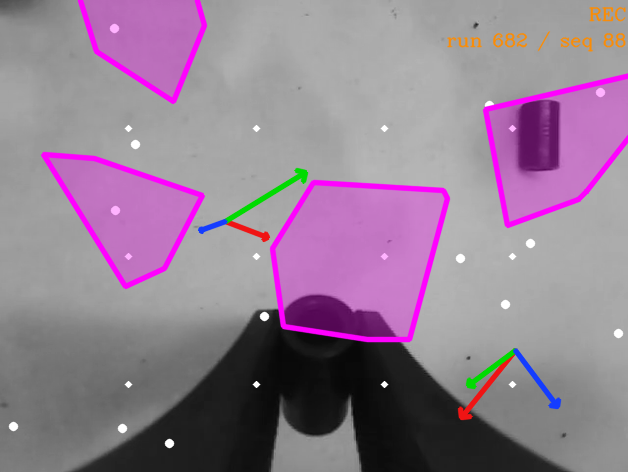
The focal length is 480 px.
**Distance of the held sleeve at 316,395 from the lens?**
107 millimetres.

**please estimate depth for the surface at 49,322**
131 millimetres.

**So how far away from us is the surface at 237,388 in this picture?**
81 millimetres.

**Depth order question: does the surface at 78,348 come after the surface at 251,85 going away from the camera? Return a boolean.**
False

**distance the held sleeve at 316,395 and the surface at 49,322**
76 millimetres.

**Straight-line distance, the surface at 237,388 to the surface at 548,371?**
233 millimetres.

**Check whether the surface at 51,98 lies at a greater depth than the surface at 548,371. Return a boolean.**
False

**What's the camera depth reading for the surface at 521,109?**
245 millimetres.

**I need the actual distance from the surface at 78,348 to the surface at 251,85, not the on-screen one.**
96 millimetres.

